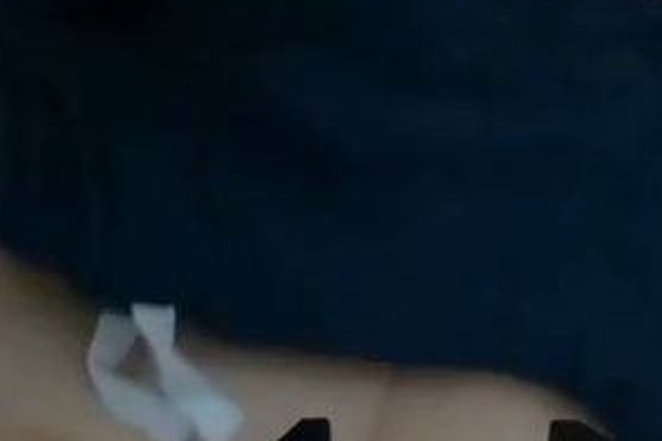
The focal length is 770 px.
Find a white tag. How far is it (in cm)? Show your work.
Pixel: (177, 406)
Endpoints: (110, 315), (191, 436)
Size in pixels = √((191 − 110)² + (436 − 315)²) = 146 px
Actual size ≈ 4.1 cm
Distance = focal length × actual size / size in pixels = 770 × 4.1 / 146 = 21.6 cm
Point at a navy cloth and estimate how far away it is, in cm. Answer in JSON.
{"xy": [404, 147], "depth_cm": 26.3}
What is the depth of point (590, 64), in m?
0.308
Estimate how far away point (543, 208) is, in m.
0.281
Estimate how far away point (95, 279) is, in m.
0.212
